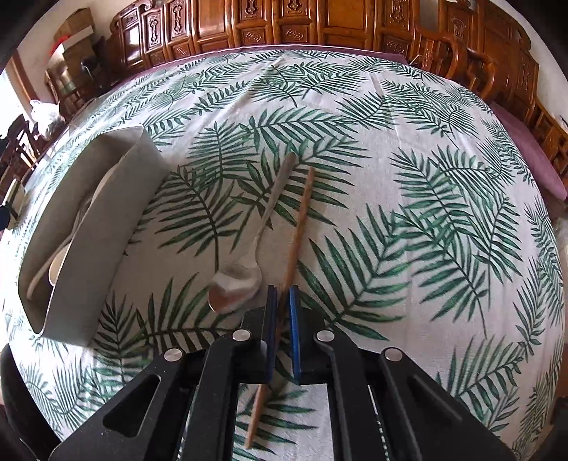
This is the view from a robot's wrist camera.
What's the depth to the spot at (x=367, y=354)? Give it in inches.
2.9
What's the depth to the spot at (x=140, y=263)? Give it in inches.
5.8
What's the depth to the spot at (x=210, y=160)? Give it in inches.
7.5
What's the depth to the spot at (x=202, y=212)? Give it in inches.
6.5
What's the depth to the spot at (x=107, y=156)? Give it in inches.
7.4
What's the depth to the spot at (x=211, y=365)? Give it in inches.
2.4
